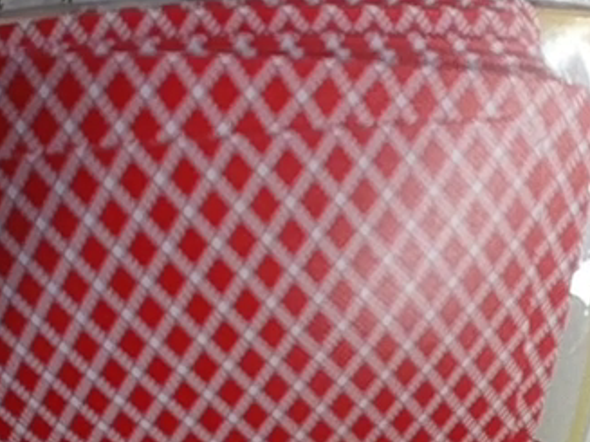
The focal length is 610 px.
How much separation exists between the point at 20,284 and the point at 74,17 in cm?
2.4

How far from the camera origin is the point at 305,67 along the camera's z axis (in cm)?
4.5

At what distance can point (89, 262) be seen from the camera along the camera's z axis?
1.80 inches

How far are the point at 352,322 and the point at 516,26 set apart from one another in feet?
0.11

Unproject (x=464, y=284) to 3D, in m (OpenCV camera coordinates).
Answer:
(0.015, 0.005, 0.051)

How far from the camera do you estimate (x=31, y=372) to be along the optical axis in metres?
0.05

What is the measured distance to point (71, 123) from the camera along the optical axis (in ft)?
0.14

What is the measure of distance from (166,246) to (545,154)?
0.03 meters

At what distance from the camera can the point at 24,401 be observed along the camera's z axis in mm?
49

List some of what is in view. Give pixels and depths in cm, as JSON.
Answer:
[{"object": "red-backed playing cards", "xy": [222, 303], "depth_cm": 4.8}]

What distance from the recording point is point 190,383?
5.0 centimetres

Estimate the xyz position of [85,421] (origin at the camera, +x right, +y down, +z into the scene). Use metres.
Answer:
(-0.018, 0.018, 0.050)

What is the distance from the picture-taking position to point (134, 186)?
0.04 metres

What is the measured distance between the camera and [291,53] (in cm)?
4.7
